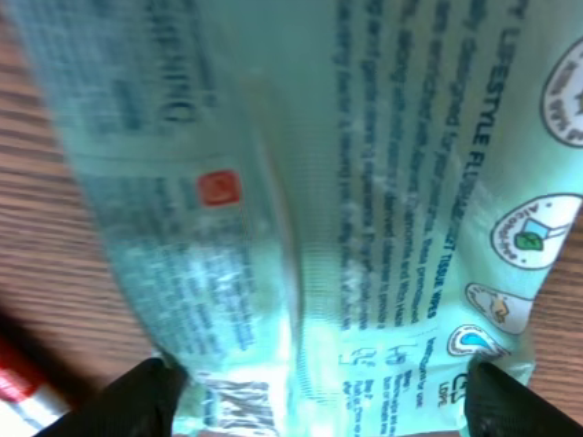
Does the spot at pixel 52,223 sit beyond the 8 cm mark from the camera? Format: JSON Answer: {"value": true}
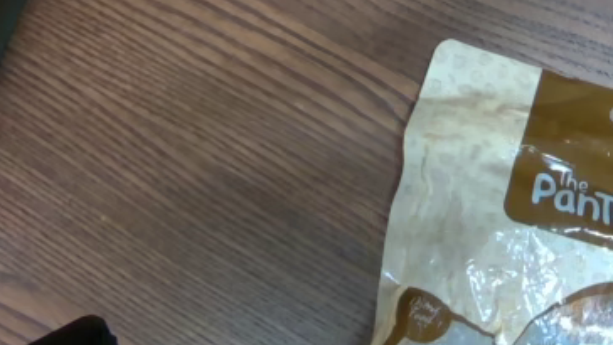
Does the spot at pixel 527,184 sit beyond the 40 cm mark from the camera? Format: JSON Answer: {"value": false}
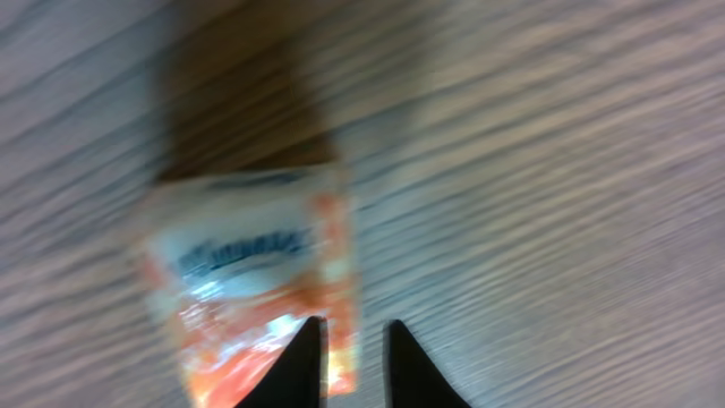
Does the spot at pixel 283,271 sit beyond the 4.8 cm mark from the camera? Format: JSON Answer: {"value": true}
